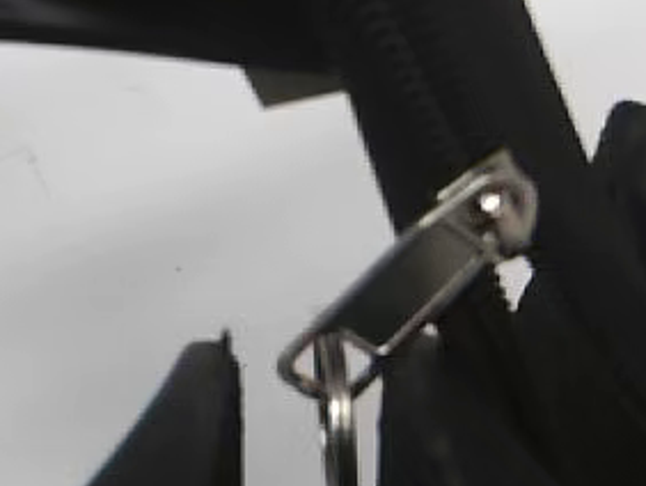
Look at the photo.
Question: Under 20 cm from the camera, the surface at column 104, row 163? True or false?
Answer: false

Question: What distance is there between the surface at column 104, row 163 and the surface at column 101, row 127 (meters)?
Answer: 0.016 m

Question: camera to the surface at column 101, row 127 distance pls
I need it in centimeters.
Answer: 40.8 cm

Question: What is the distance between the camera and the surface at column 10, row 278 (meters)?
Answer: 0.375 m

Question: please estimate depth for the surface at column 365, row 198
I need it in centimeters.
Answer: 39.1 cm

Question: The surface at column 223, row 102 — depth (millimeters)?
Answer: 414 mm

